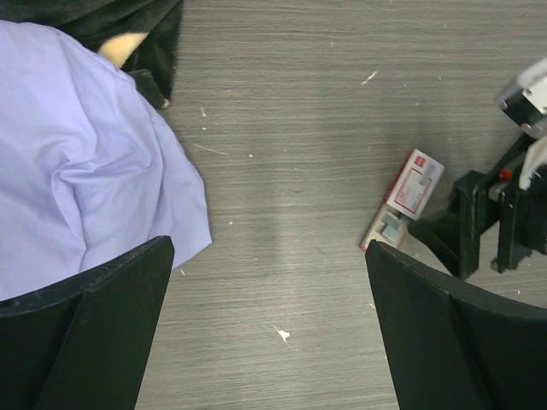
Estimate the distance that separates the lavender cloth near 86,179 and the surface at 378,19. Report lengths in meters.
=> around 0.348 meters
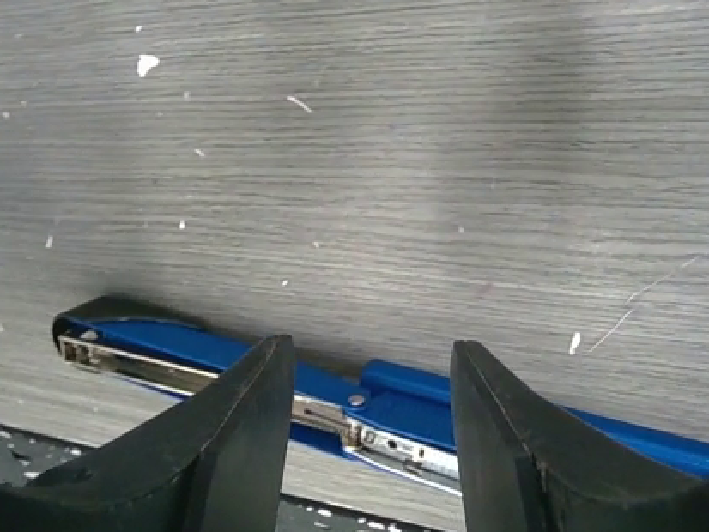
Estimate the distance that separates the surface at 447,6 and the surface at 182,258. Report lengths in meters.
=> around 0.148 meters
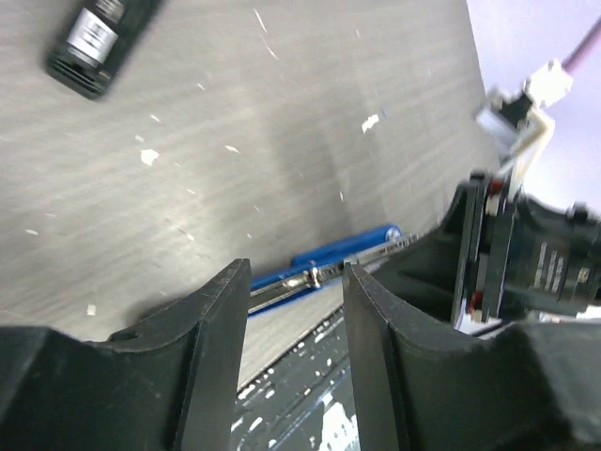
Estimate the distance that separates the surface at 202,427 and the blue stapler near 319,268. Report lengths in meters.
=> around 0.238 meters
